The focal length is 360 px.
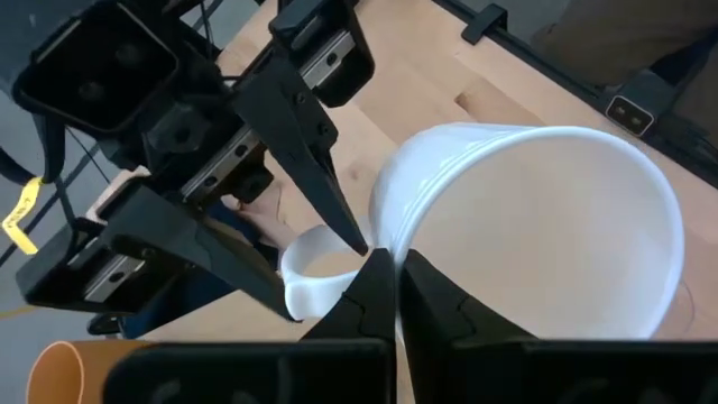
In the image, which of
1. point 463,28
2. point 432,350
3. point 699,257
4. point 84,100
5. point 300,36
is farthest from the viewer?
point 463,28

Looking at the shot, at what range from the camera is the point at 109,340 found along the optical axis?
35.6 cm

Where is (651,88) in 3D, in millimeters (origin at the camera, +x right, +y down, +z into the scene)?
(285, -116, 353)

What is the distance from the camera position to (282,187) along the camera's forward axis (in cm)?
57.4

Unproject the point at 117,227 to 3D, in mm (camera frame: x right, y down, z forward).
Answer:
(-99, 9, 145)

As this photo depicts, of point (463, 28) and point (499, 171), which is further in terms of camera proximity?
point (463, 28)

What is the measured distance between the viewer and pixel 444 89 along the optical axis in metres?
0.505

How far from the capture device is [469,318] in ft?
0.213

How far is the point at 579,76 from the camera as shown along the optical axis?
0.432m

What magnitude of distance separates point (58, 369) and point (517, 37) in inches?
24.84

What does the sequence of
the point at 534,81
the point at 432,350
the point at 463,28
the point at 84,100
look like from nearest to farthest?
the point at 432,350, the point at 84,100, the point at 534,81, the point at 463,28

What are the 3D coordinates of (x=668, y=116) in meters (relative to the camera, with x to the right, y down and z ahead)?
(0.293, -0.086, 0.344)

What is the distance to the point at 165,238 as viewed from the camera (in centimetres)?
14.5

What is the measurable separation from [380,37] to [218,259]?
52.8 centimetres

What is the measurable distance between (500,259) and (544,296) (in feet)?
0.081

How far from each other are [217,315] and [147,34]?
0.320 meters

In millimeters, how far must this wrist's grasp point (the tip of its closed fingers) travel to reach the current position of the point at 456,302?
39

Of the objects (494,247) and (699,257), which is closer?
(494,247)

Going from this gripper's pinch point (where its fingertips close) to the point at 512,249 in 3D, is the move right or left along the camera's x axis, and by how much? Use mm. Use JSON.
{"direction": "right", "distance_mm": 59}

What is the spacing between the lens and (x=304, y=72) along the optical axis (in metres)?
0.170

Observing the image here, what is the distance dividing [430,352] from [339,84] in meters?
0.158

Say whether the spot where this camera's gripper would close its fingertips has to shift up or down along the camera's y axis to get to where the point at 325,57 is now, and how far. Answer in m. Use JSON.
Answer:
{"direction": "up", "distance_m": 0.089}

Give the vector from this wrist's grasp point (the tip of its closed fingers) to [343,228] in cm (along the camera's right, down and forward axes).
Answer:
(-1.7, -1.0, 3.3)

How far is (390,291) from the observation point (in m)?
0.077

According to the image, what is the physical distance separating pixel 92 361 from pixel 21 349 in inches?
109.61

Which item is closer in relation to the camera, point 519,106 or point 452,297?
point 452,297

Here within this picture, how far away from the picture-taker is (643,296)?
141 mm
